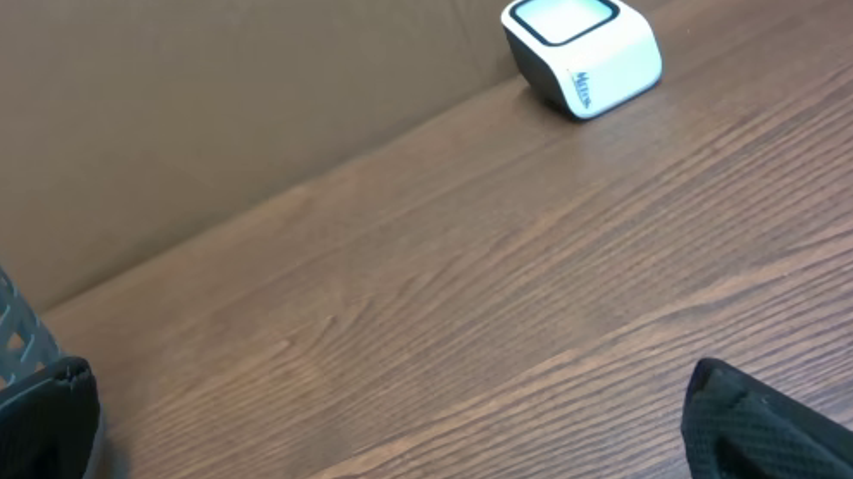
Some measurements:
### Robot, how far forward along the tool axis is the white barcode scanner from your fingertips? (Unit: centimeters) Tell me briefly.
Around 39.6 cm to go.

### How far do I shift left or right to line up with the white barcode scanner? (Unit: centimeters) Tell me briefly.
About 16.6 cm right, I think.

